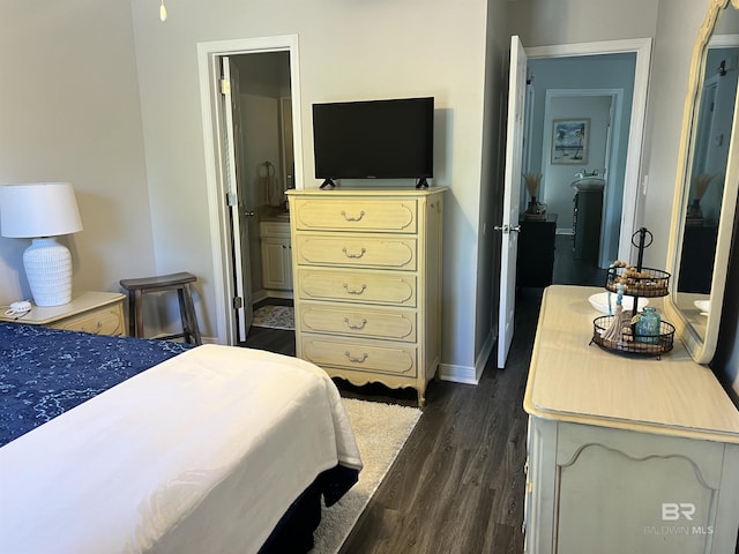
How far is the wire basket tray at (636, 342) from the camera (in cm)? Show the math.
Endpoints: (592, 333), (674, 340)
Actual size ≈ 24.0 cm
Size in the image = √((674 - 592)² + (340 - 333)²) = 82 px
Focal length ≈ 540 px
Depth = focal length × actual size / size in the image = 540 × 24.0 / 82 = 158.0 cm
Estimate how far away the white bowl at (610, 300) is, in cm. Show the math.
Endpoints: (589, 296), (646, 306)
Actual size ≈ 21.0 cm
Size in the image = √((646 - 589)² + (306 - 296)²) = 58 px
Depth = focal length × actual size / size in the image = 540 × 21.0 / 58 = 195.5 cm
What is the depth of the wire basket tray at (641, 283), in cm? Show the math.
Endpoints: (606, 277), (668, 286)
Actual size ≈ 18.6 cm
Size in the image = √((668 - 606)² + (286 - 277)²) = 63 px
Depth = focal length × actual size / size in the image = 540 × 18.6 / 63 = 159.4 cm
